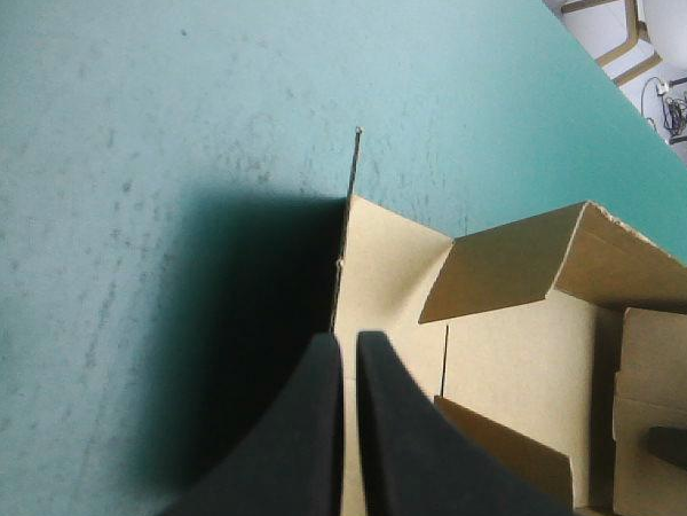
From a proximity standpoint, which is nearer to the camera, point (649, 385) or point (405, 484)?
point (405, 484)

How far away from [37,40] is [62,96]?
23mm

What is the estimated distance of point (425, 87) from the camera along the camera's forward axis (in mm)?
406

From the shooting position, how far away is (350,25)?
35.6 cm

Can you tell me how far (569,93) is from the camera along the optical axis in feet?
1.87

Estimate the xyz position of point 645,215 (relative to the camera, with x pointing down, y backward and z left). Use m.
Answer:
(-0.052, -0.680, -0.359)

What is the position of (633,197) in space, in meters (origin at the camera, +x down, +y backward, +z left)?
(-0.070, -0.659, -0.336)

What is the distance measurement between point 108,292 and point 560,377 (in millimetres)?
375

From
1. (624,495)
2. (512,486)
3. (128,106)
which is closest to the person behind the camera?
(512,486)

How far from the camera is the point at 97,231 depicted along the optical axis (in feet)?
0.78

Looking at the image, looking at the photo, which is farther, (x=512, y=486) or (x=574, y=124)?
(x=574, y=124)

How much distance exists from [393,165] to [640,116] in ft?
1.58

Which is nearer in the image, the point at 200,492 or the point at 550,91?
the point at 200,492

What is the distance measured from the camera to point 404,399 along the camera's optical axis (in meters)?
0.09

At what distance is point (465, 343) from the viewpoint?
401 millimetres

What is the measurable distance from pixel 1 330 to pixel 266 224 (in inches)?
5.08

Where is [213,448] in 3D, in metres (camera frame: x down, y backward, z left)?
(0.088, -0.269, 0.060)

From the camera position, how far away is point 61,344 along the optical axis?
0.23 m

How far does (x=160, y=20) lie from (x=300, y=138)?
94 mm

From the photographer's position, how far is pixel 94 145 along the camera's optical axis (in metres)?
0.24

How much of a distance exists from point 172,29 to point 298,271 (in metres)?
0.14

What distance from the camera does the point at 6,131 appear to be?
0.22 metres

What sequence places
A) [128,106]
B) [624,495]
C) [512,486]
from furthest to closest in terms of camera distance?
1. [624,495]
2. [128,106]
3. [512,486]
